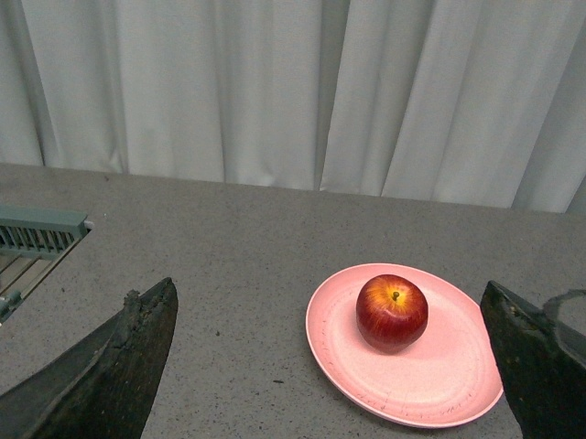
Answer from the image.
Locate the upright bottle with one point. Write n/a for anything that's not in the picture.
n/a
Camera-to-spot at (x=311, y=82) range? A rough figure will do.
Roughly 64 cm.
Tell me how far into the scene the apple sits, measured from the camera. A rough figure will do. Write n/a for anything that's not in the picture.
Roughly 39 cm.
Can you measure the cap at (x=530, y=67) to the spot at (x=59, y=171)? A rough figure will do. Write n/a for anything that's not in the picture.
n/a
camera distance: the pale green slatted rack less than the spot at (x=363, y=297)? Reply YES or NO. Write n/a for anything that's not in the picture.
NO.
